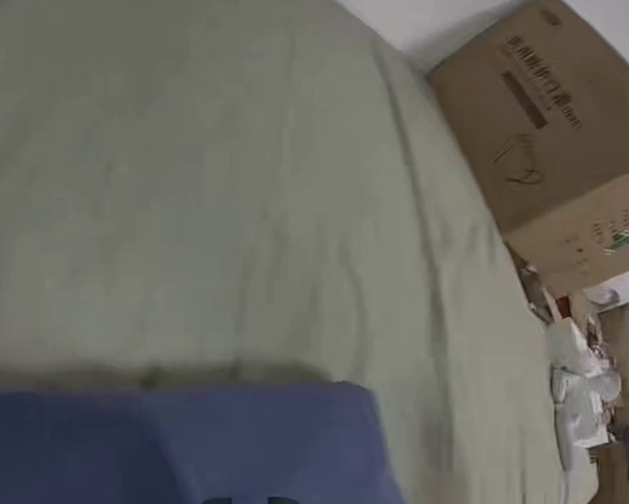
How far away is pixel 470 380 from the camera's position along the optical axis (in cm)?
39.7

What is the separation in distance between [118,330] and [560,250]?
1.029m

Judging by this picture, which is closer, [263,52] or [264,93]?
[264,93]

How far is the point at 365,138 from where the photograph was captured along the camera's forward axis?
0.493 m

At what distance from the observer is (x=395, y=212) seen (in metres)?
0.442

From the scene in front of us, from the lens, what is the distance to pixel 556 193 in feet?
2.596

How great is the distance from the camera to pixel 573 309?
116.7 cm

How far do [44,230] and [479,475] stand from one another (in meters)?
0.408

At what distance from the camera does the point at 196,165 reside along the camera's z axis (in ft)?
0.847

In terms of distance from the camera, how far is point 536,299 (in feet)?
2.879

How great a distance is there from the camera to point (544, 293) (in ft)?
3.354

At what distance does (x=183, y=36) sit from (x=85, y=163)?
0.673 ft

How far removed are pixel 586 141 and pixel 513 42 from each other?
0.392 metres

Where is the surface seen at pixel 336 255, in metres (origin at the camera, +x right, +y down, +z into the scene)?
(0.018, 0.002, 0.319)

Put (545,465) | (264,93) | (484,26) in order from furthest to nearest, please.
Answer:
(484,26) > (545,465) > (264,93)

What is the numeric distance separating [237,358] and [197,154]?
14.2cm

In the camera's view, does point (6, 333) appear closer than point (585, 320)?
Yes

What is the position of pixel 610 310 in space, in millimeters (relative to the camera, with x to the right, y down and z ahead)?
(1343, 183, 1535)

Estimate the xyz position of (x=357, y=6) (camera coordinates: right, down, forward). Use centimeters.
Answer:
(13.1, -64.6, 96.1)

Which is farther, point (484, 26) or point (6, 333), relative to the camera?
point (484, 26)

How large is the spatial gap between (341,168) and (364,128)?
0.137 m

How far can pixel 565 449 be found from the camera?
2.044 feet

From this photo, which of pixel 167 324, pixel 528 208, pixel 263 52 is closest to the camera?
pixel 167 324
